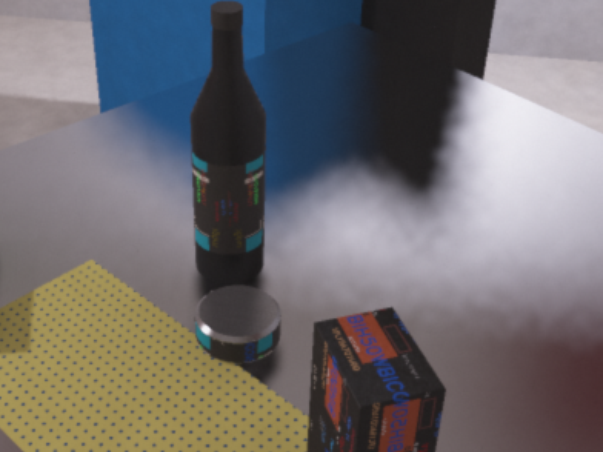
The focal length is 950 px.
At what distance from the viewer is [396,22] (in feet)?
6.674

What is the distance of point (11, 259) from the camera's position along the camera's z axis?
3.418 ft

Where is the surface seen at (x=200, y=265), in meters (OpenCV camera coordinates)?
(-0.109, 0.043, 1.025)

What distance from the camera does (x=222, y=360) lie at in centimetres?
91.5

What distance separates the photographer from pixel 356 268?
1.052 meters

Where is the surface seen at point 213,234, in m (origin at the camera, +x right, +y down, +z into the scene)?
(-0.092, 0.009, 0.986)

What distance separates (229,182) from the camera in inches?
37.18

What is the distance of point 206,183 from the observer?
37.48 inches

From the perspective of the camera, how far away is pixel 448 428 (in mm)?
868

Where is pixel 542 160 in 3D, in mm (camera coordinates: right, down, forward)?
(310, -84, 1248)

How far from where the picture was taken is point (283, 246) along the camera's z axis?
1079 millimetres

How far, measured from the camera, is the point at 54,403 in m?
0.867

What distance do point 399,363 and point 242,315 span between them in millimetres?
260
